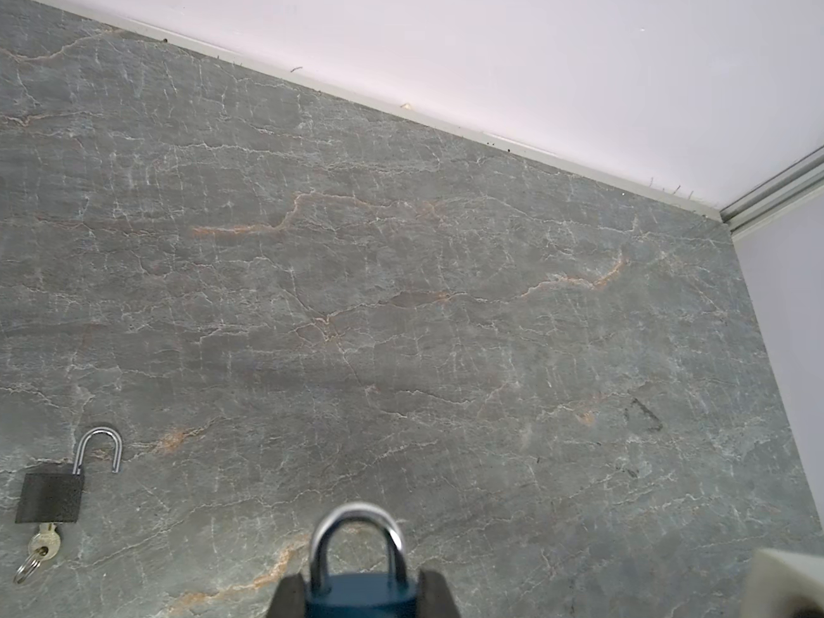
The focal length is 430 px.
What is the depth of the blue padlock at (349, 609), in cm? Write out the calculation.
Actual size: about 2.1 cm
Edge pixels: (306, 610), (415, 609)
Size in pixels = sqrt((415 - 306)^2 + (610 - 609)^2) = 109 px
Depth = focal length * actual size / size in pixels = 430 * 2.1 / 109 = 8.3 cm
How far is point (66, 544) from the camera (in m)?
0.271
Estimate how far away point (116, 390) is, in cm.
30.8
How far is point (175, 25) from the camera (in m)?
0.429
